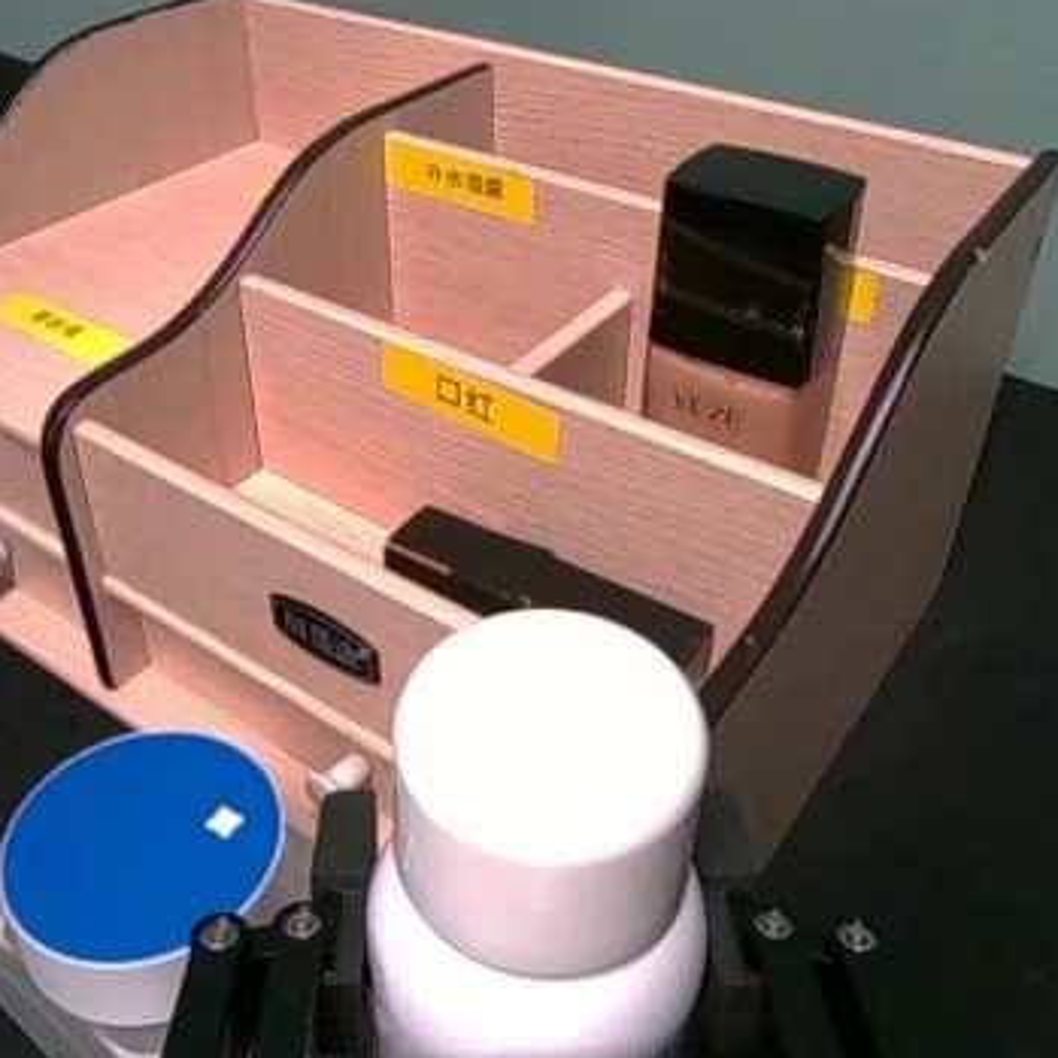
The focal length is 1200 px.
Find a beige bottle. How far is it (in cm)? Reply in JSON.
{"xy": [747, 319], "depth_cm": 25.5}
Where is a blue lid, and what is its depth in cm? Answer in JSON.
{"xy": [150, 835], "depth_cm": 22.6}
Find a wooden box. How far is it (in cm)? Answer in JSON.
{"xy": [262, 225], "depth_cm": 30.9}
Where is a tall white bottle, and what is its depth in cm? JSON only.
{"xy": [532, 901], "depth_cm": 11.7}
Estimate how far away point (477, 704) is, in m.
0.129
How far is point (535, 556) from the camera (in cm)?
27.6
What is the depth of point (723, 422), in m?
0.270
